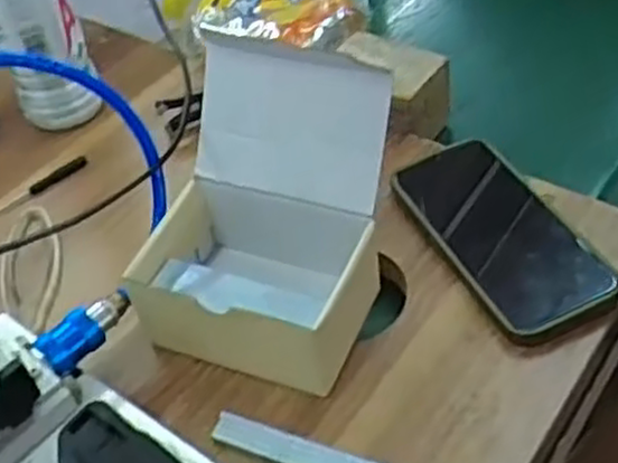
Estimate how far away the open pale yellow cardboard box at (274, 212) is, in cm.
48.0
